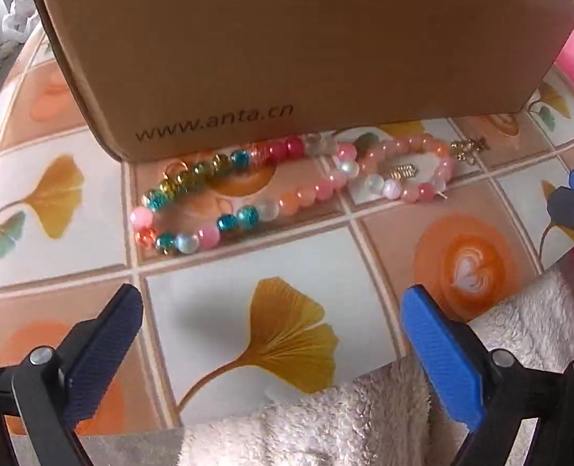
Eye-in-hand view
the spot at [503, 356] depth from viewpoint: 7.0 cm
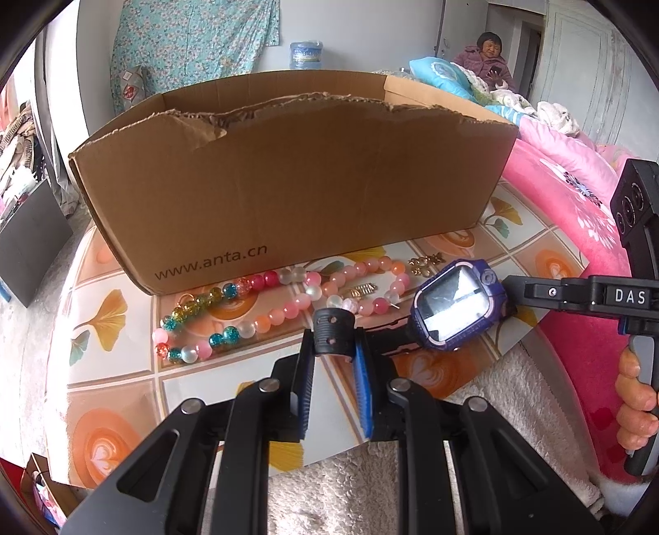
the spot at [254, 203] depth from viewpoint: 13.1 cm
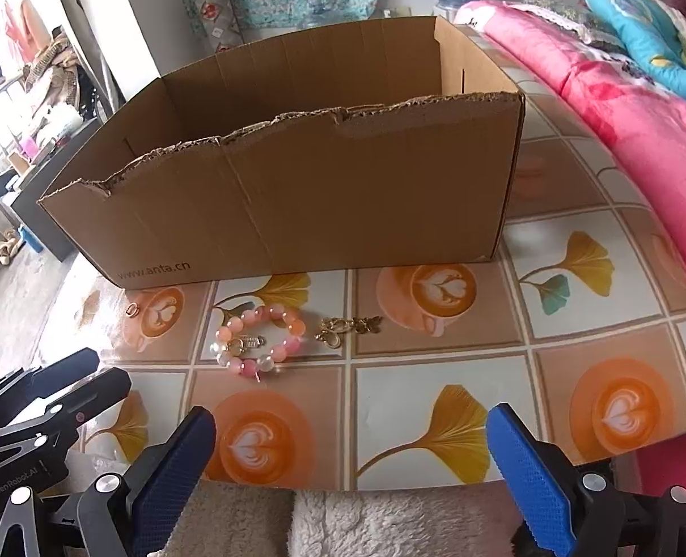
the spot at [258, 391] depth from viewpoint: 17.2 cm
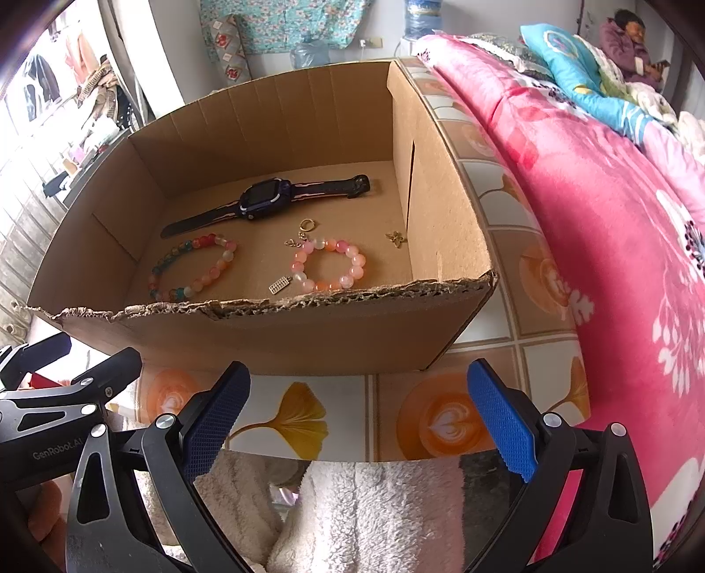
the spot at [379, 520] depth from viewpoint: 15.0 cm
